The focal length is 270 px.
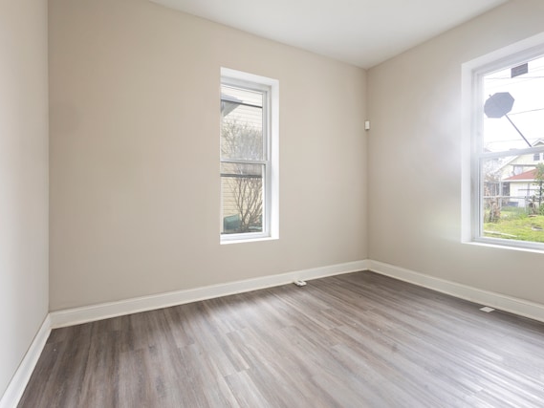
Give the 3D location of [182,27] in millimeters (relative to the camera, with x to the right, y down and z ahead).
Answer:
(-898, -1769, 2708)

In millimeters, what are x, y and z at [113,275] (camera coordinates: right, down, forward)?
(-1434, 648, 2447)

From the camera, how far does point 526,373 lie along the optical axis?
5.43 ft

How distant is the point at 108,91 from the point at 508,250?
3972 millimetres

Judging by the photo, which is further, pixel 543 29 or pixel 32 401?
pixel 543 29

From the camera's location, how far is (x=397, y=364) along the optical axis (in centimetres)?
175

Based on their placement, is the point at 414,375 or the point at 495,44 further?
the point at 495,44

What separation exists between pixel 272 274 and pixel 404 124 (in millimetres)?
2549

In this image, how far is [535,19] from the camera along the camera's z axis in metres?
2.38

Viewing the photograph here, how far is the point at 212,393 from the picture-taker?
1494mm

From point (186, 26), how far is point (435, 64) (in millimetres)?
2784

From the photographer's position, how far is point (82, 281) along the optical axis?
233 cm

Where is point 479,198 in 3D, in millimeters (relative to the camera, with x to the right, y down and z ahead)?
(2279, -63, 2978)

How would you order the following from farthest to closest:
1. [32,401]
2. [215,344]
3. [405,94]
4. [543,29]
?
1. [405,94]
2. [543,29]
3. [215,344]
4. [32,401]

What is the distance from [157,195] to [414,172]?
3.03m

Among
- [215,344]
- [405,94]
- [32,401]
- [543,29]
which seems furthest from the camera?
[405,94]

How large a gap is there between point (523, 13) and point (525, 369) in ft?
9.62

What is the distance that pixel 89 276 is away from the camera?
235 cm

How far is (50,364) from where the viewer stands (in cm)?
174

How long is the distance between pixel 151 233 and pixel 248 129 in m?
1.65

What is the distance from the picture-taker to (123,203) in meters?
2.48

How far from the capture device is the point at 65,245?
2261 mm

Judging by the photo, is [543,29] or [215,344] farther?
[543,29]
